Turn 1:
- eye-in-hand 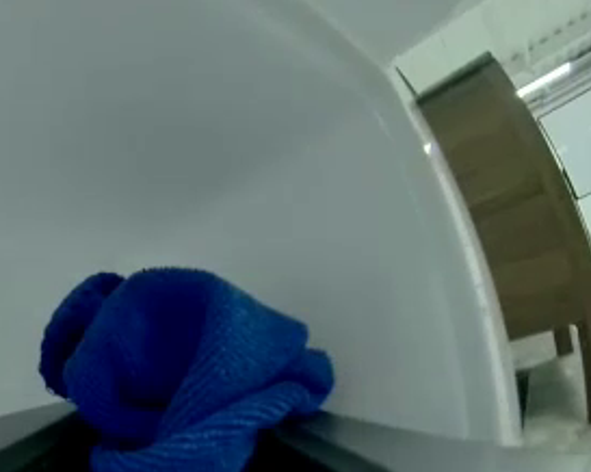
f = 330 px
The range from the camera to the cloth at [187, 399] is 0.063 meters.
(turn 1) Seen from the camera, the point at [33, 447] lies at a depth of 0.045 meters.
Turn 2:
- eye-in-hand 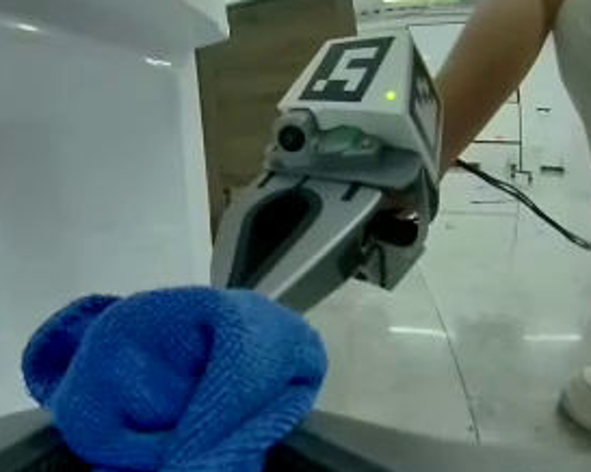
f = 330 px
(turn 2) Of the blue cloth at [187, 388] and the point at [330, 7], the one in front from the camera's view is the blue cloth at [187, 388].
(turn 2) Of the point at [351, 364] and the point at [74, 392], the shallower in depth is the point at [74, 392].
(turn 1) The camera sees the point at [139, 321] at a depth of 0.069 meters.
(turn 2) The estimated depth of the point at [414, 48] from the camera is 0.184 meters.
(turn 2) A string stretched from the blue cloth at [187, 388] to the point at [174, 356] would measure 0.009 meters.
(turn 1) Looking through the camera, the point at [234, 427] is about 0.063 meters away.
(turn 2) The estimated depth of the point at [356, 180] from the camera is 0.187 meters.
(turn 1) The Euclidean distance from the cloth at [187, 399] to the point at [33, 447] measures 0.035 meters.
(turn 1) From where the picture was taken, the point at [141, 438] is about 0.063 meters away.
